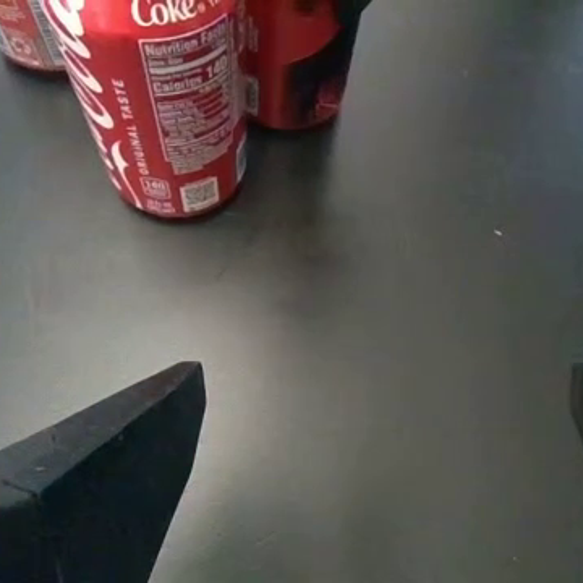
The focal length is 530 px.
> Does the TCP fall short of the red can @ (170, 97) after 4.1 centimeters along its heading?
Yes
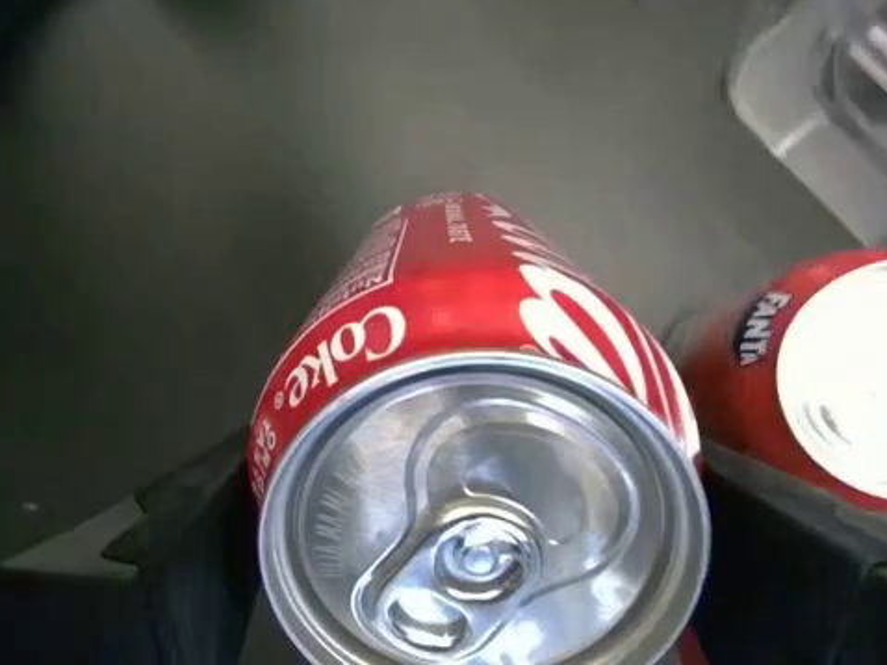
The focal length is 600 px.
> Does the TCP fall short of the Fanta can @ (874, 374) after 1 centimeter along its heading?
Yes
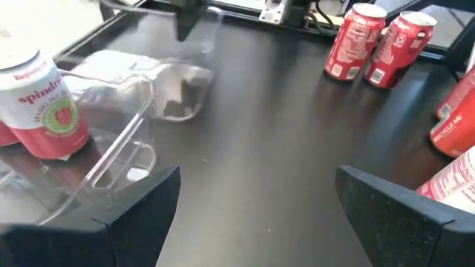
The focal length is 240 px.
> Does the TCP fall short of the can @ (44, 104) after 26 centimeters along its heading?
No
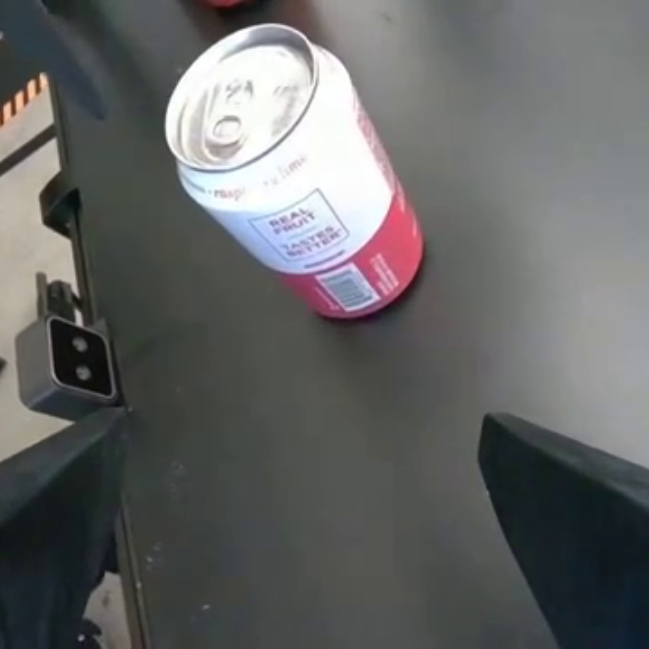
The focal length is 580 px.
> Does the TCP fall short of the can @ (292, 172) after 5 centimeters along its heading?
Yes
